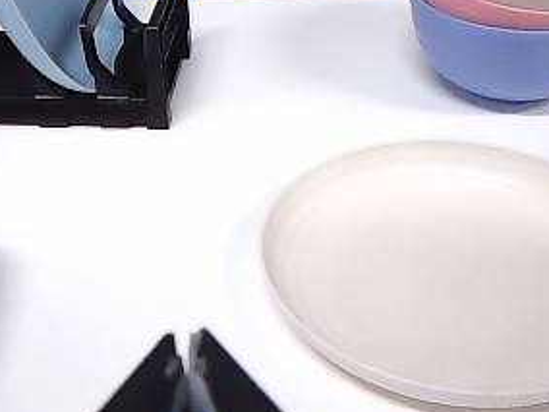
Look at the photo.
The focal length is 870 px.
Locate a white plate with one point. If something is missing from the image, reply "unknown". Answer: x=462, y=269
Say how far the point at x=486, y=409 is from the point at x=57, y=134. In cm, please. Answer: 34.1
